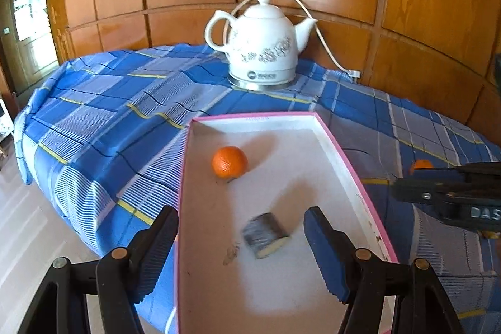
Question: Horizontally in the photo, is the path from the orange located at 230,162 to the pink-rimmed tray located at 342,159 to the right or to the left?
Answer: Right

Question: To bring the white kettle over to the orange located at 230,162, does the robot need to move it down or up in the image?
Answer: Down

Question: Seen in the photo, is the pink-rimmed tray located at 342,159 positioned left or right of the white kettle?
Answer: Right

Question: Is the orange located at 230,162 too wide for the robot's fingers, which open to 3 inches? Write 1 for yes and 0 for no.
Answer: 0

